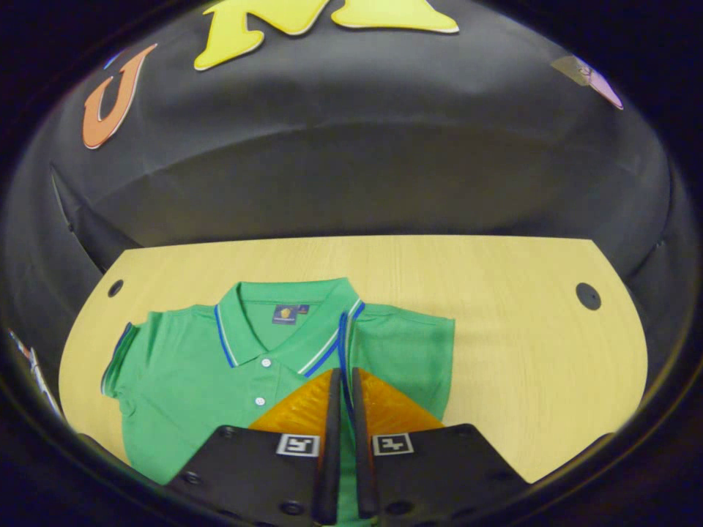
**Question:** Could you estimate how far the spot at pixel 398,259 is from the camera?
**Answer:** It's 0.313 m away.

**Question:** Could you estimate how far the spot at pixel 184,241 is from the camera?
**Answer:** It's 0.387 m away.

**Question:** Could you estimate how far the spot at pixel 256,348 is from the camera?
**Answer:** It's 0.212 m away.

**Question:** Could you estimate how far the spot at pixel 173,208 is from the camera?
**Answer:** It's 0.323 m away.

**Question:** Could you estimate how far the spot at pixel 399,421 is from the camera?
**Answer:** It's 0.080 m away.

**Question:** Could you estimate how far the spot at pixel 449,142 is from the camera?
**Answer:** It's 0.233 m away.

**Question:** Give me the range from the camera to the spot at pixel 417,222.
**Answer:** Estimated at 0.336 m.

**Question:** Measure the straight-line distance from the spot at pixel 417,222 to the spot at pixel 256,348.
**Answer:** Somewhere around 0.284 m.

